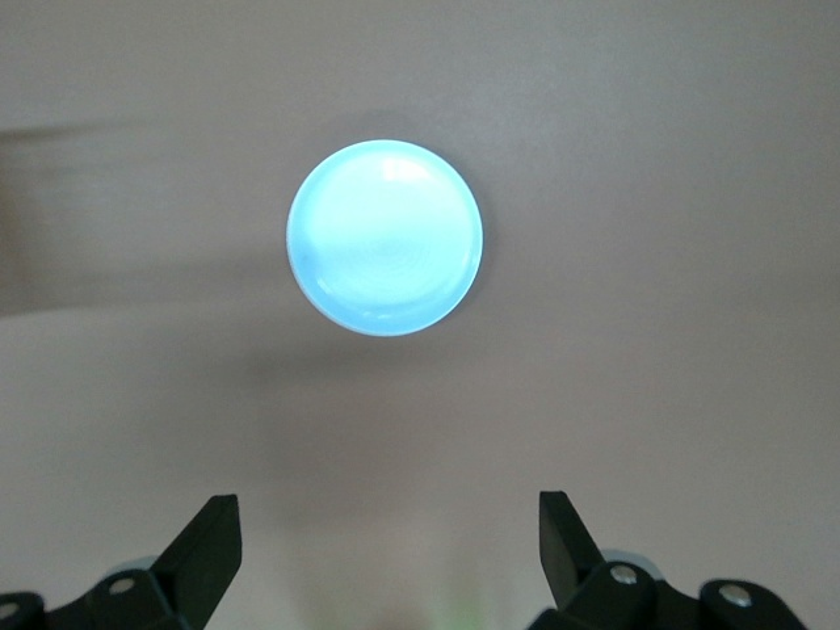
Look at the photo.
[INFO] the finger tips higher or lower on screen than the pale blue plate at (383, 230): Lower
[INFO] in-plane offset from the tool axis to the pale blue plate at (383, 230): Left by 25 millimetres, up by 105 millimetres
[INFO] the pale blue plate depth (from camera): 501 millimetres
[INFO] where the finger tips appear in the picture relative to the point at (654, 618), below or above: Above
